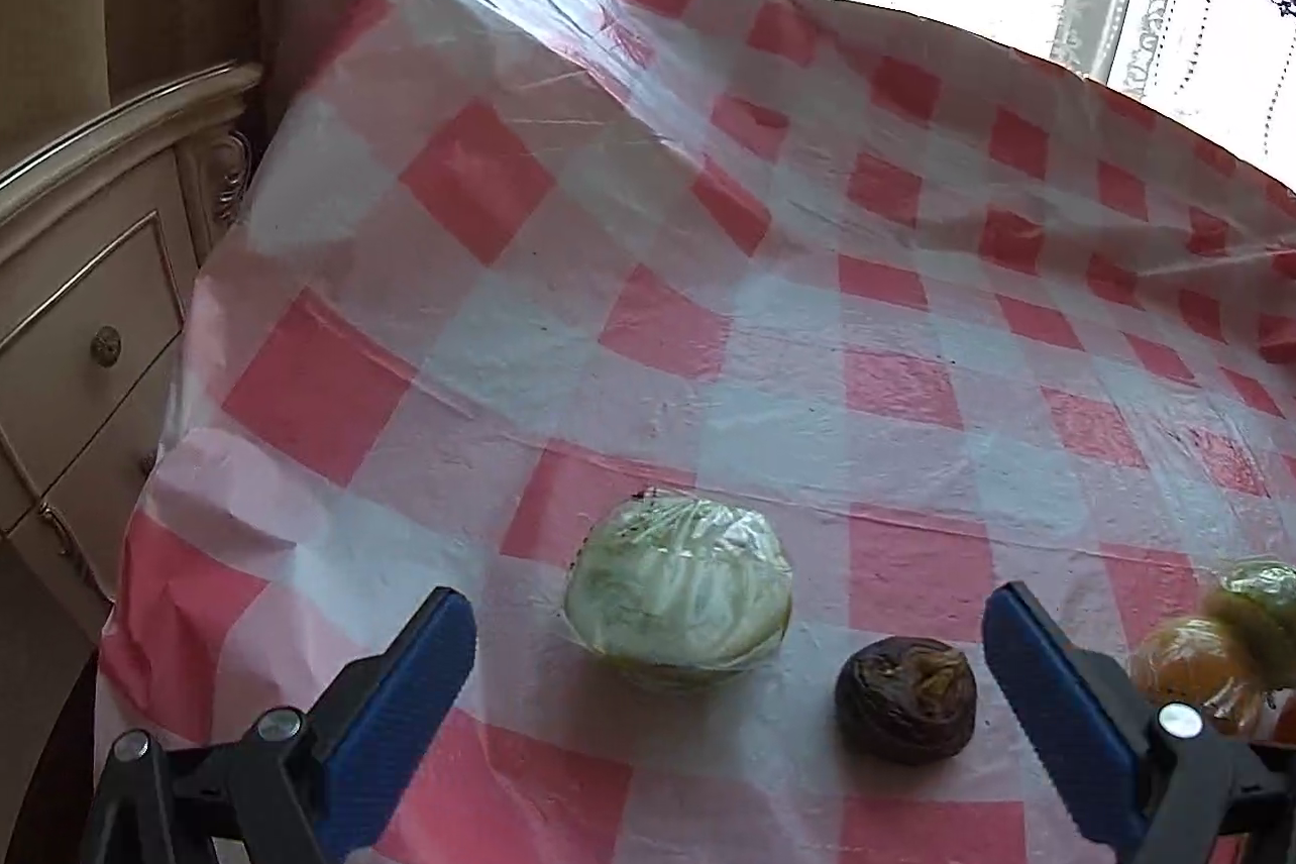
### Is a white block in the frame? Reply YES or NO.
NO.

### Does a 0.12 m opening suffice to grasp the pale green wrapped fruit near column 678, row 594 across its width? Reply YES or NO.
YES.

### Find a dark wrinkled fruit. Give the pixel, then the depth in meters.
column 904, row 700, 0.15 m

